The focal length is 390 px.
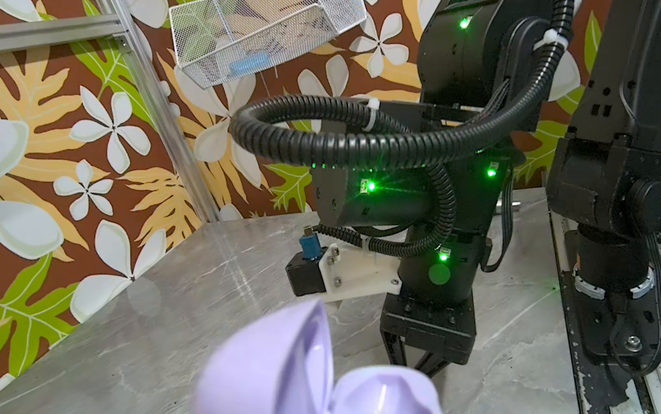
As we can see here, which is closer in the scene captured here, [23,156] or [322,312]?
[322,312]

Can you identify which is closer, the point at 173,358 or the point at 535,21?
the point at 535,21

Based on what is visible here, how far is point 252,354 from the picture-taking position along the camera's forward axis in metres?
0.065

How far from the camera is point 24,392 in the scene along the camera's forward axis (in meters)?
0.550

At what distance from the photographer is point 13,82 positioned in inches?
26.86

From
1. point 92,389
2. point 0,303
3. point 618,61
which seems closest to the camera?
point 618,61

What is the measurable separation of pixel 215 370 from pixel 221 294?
1.904ft

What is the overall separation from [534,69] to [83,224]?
2.488 feet

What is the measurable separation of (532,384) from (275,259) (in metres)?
0.447

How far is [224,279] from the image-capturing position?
2.168 ft

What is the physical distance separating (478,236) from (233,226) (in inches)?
26.88

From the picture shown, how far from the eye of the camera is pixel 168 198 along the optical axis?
902 millimetres

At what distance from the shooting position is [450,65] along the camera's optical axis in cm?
23.7

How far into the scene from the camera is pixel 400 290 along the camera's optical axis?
0.269 metres

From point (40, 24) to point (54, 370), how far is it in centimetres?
49.9

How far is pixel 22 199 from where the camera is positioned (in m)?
0.668

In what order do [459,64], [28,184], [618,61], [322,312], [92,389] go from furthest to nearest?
1. [28,184]
2. [92,389]
3. [618,61]
4. [459,64]
5. [322,312]

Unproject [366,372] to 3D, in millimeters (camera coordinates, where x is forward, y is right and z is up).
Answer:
(81, 8, -33)

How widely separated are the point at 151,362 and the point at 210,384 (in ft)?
1.734

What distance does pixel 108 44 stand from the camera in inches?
32.58

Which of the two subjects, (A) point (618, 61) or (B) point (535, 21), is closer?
(B) point (535, 21)

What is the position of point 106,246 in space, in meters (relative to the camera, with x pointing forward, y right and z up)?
(0.768, -0.397, -0.073)

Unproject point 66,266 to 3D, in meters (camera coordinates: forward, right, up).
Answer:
(0.708, -0.428, -0.097)
